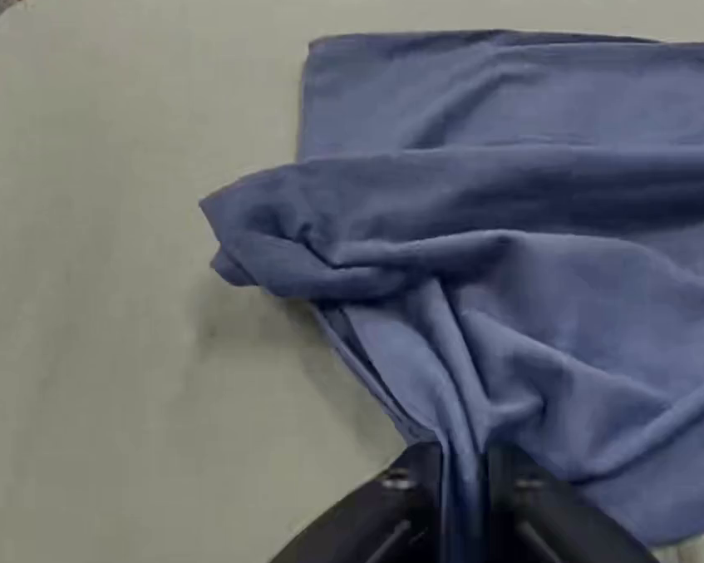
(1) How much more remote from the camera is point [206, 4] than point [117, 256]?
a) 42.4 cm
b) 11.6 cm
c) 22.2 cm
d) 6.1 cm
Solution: c) 22.2 cm
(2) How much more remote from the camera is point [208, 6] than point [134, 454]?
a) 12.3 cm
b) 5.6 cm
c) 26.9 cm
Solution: c) 26.9 cm
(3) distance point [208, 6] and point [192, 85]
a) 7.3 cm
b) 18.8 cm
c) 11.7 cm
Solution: b) 18.8 cm
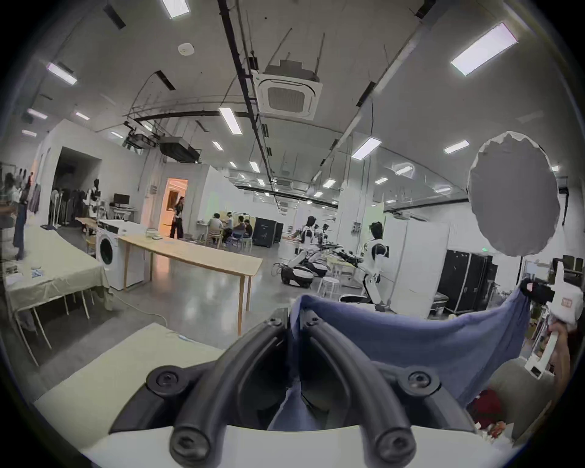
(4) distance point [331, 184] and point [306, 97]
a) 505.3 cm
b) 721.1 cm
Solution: a) 505.3 cm
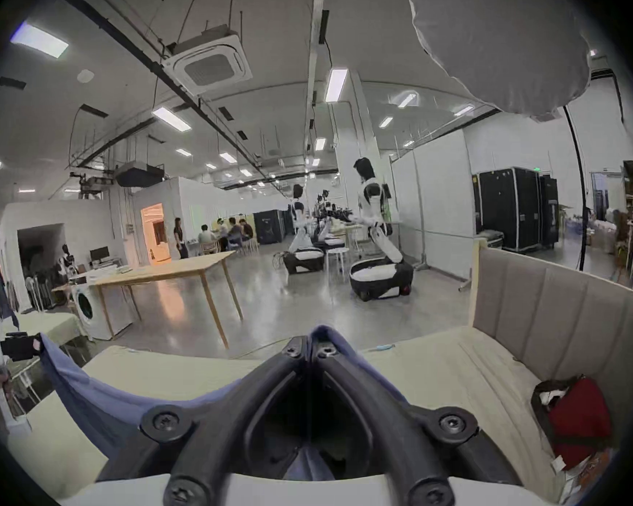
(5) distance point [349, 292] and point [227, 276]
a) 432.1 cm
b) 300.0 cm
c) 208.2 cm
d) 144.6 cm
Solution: d) 144.6 cm
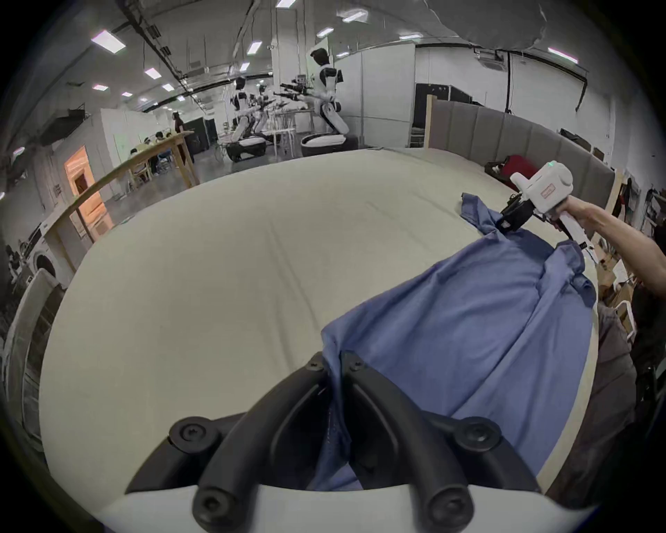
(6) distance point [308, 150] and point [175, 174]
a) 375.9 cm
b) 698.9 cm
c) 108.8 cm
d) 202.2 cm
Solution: a) 375.9 cm
